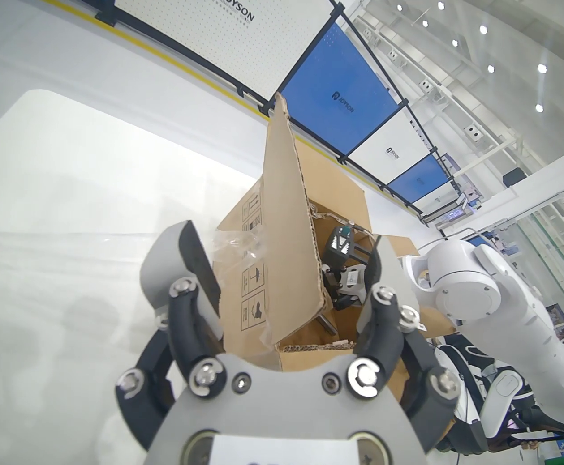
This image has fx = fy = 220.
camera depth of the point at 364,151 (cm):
324.4
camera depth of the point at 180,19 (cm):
159.9
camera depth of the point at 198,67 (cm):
197.0
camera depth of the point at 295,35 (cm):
182.5
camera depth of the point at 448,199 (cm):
492.5
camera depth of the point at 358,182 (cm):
339.7
